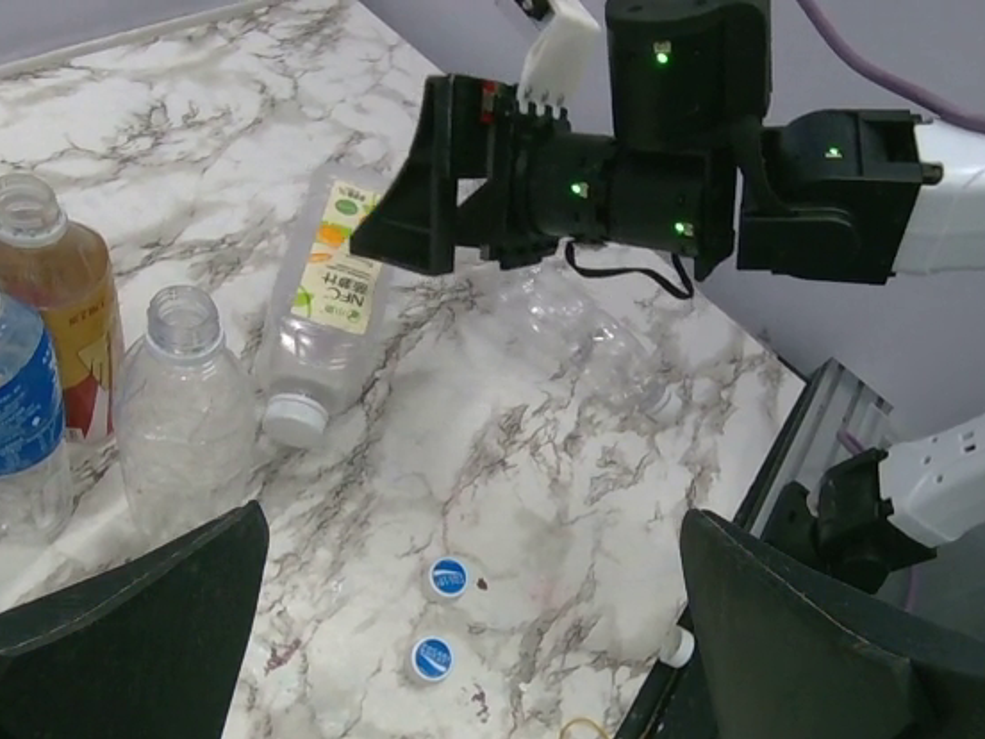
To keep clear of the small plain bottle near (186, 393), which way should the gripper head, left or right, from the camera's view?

Right.

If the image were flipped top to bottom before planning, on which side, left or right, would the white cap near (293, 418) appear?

Left.

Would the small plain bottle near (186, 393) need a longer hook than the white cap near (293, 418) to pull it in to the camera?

No.

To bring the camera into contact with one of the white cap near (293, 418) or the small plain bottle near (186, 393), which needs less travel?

The small plain bottle.

